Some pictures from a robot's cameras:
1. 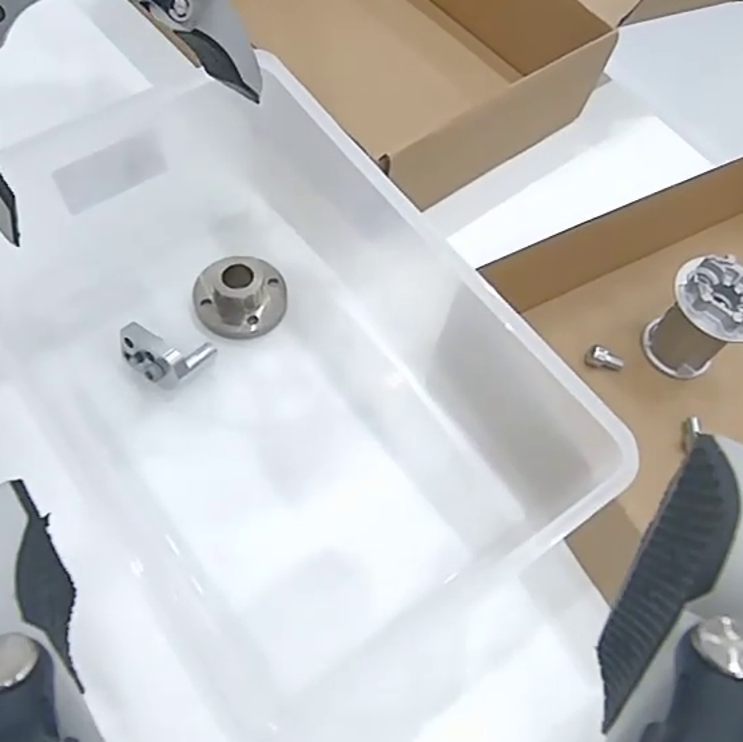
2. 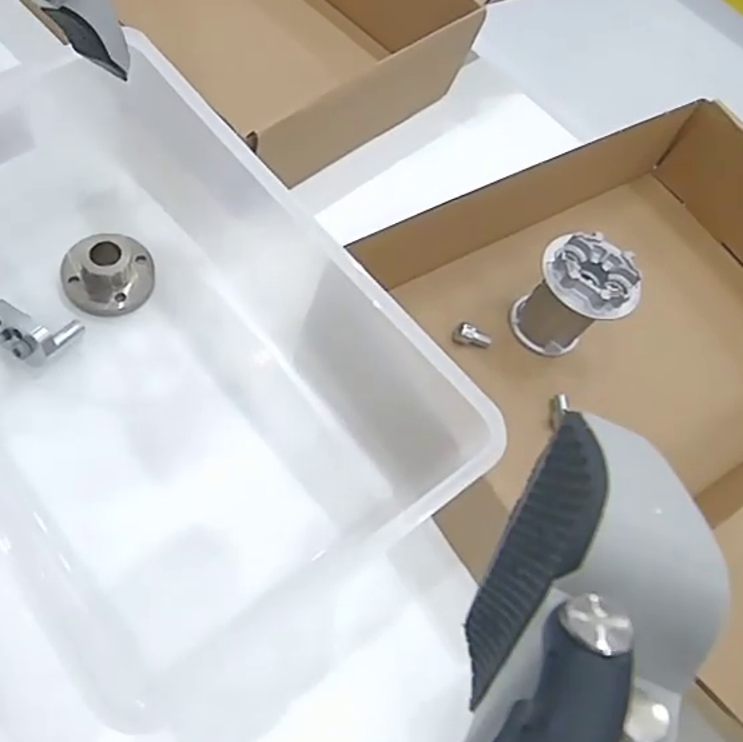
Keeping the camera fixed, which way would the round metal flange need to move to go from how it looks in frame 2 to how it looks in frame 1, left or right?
right
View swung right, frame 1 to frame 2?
yes
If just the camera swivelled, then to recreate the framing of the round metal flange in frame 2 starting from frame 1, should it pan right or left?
right
